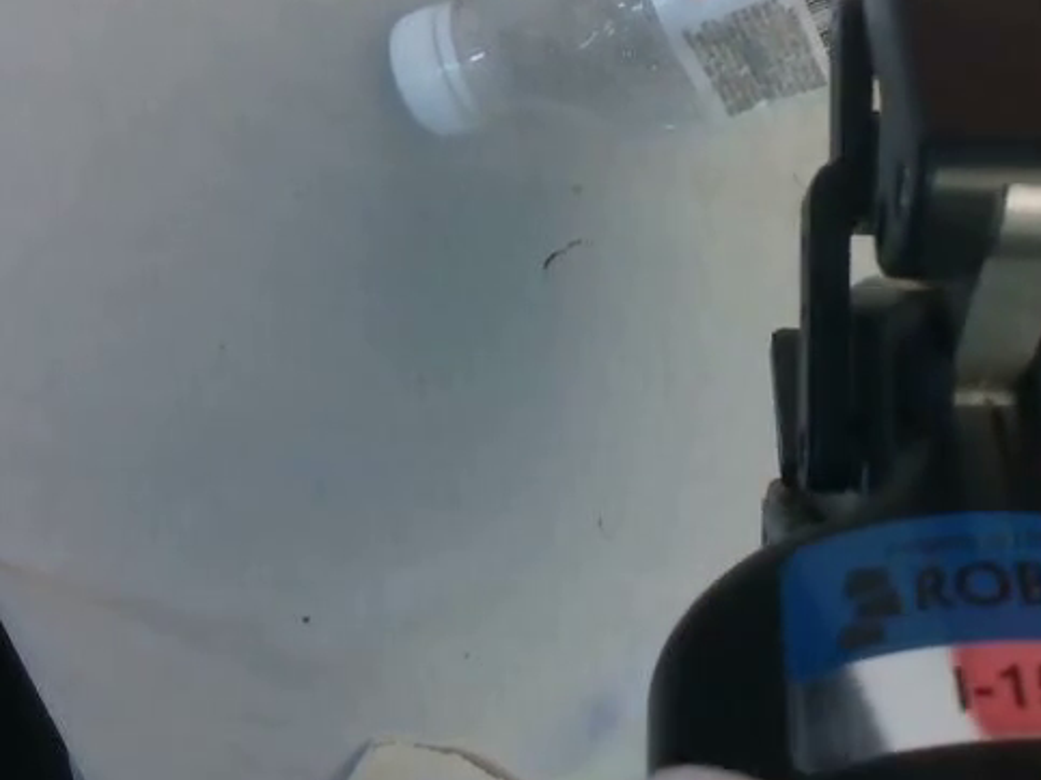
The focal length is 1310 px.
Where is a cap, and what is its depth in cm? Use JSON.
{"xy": [427, 72], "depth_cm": 31.7}
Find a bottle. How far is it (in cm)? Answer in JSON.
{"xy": [654, 3], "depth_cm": 28.5}
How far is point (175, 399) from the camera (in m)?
0.444
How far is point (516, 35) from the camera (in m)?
0.309
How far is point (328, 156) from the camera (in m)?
0.381
